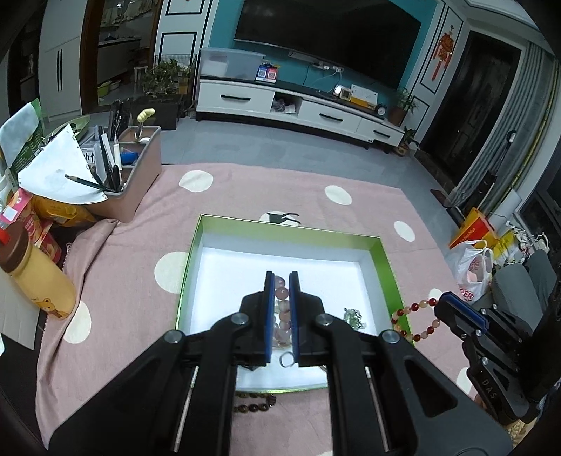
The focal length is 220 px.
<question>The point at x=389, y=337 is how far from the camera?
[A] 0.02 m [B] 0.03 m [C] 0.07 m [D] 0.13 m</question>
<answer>[C]</answer>
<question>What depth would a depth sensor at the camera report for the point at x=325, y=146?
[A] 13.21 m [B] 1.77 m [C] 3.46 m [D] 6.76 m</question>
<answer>[B]</answer>
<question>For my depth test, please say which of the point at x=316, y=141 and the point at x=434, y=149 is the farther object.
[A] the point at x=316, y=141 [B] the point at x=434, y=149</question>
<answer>[B]</answer>
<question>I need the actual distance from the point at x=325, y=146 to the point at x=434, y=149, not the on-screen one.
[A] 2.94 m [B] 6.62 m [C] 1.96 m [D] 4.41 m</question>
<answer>[C]</answer>
